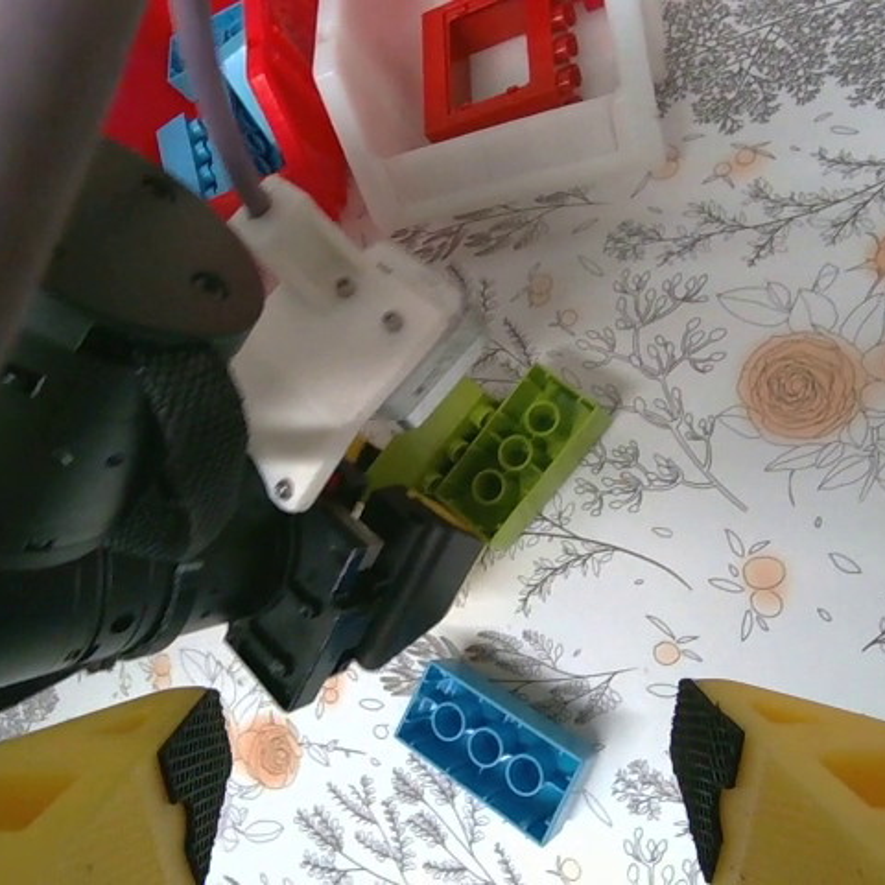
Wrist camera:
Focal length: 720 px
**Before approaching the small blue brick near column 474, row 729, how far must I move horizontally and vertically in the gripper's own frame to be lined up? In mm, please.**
Move the gripper 12 millimeters right and 125 millimeters down.

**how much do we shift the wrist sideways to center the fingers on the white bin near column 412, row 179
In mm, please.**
It's 11 millimeters left.

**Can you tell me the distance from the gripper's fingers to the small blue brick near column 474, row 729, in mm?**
Approximately 171 millimeters.

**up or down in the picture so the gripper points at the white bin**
Shift up.

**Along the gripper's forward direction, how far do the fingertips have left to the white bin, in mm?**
Roughly 239 millimeters.

